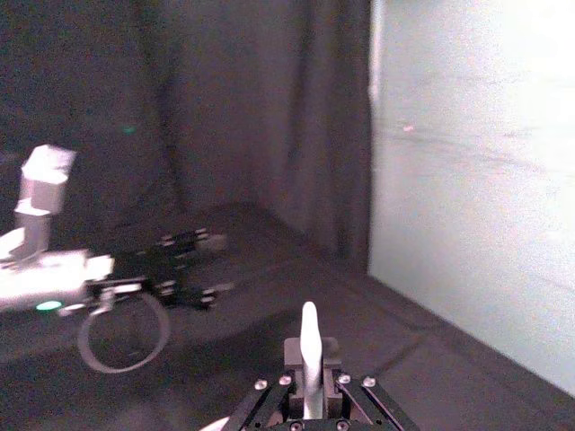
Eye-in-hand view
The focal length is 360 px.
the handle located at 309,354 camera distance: 0.14 metres
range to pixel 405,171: 0.84 metres
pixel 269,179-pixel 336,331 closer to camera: Pixel 336,331
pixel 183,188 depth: 0.85 metres
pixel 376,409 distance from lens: 0.11 metres
